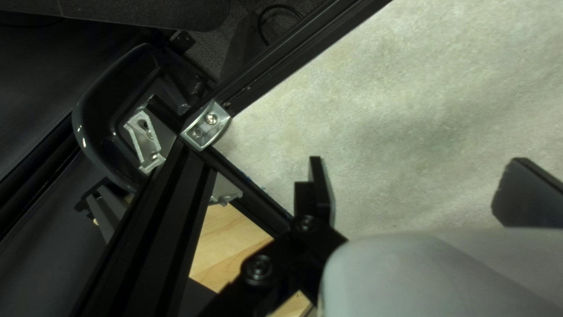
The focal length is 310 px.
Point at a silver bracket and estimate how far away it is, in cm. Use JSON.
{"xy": [206, 124], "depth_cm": 22.6}
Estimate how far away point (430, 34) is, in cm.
19.6
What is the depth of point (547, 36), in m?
0.197
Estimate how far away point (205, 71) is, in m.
1.161
